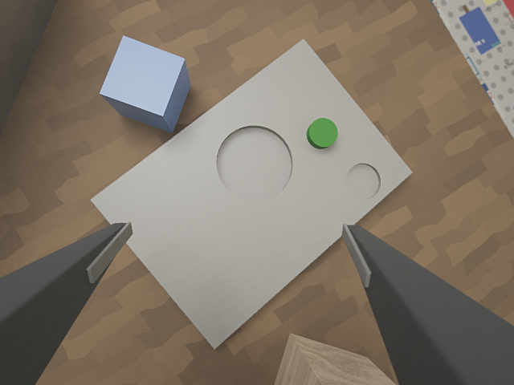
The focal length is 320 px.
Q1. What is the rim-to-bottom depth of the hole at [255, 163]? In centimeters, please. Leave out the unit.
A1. 0.5

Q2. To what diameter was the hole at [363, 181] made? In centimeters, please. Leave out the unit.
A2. 2.5

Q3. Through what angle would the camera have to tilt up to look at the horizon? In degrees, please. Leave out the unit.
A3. 82

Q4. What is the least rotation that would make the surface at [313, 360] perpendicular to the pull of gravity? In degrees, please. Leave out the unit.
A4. 90

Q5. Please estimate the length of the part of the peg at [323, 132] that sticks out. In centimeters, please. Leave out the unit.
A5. 0.7

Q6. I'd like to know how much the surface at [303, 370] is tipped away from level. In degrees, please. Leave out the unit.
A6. 90

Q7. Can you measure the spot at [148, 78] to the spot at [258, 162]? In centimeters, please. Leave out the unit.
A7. 8.2

